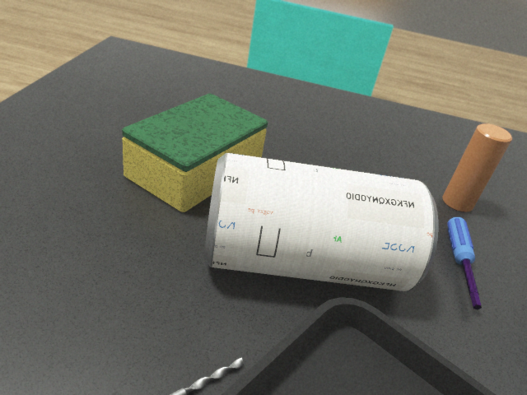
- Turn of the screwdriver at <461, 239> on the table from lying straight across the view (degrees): 79 deg
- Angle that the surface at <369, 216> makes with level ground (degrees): 38 deg
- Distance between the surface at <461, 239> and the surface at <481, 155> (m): 0.066 m
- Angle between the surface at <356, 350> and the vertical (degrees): 90 deg
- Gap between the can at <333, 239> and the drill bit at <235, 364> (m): 0.047 m
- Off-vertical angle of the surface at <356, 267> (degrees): 0 deg
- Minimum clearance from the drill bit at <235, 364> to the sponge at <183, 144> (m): 0.115 m
